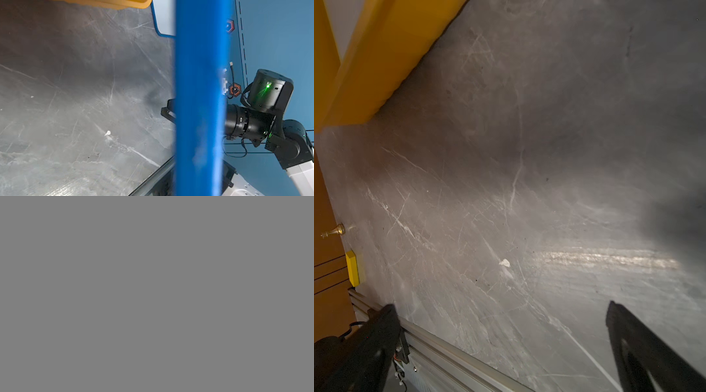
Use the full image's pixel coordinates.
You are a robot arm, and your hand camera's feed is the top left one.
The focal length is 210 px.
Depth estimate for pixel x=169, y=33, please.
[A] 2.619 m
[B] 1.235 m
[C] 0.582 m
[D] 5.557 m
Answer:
C
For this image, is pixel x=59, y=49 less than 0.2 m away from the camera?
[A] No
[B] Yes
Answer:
A
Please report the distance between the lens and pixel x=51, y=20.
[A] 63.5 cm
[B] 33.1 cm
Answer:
B
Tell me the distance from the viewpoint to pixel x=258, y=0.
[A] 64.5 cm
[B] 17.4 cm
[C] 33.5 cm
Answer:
A
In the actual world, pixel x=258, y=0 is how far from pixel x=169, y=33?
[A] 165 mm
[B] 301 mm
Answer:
B
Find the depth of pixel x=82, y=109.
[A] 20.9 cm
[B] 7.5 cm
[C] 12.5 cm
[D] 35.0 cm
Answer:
D
